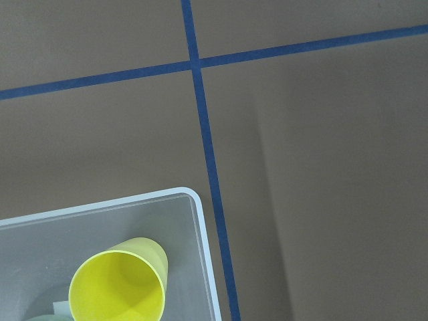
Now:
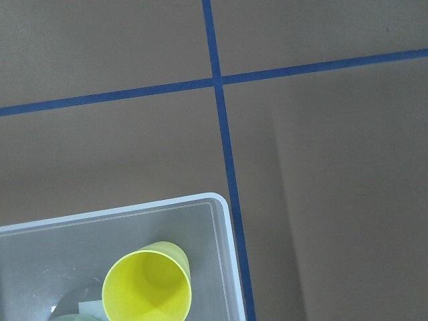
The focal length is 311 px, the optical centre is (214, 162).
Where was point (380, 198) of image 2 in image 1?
[370, 188]
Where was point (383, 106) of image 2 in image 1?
[374, 89]
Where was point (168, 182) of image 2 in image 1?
[145, 175]
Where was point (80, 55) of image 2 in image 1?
[45, 37]
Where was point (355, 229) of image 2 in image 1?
[343, 221]
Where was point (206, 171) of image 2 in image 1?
[185, 162]
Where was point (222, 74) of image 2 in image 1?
[200, 56]
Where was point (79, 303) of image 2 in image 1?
[54, 303]
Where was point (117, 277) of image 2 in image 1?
[87, 278]
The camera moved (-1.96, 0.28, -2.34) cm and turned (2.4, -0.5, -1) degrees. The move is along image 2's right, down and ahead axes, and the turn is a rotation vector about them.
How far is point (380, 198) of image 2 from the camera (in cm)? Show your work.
In image 1: (370, 188)
Lens distortion: small
Without the rotation = (370, 188) rotated by (-2.4, 0.5, 1) degrees = (374, 204)
Parallax in x = 374 - 380 = -6 px, too small to triangulate
Estimated depth ~ 35.2 cm
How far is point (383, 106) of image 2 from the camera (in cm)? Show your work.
In image 1: (374, 89)
Lens distortion: small
Without the rotation = (374, 89) rotated by (-2.4, 0.5, 1) degrees = (377, 105)
Parallax in x = 377 - 383 = -6 px, too small to triangulate
Estimated depth ~ 35.6 cm
